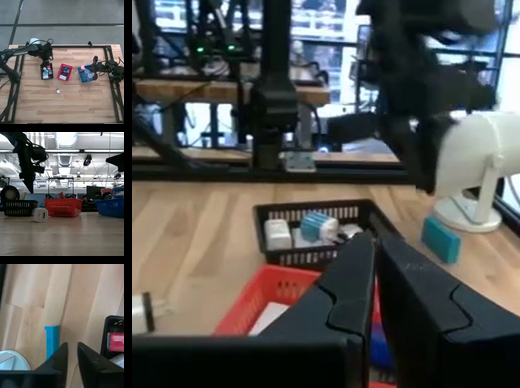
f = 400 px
- direct distance the surface at x=420, y=63–the big white cylinder near x=483, y=161: 0.199 m
- camera-to-surface at x=420, y=63 distance: 0.400 m
- distant one of the big white cylinder near x=483, y=161, the surface at x=514, y=106: the surface at x=514, y=106
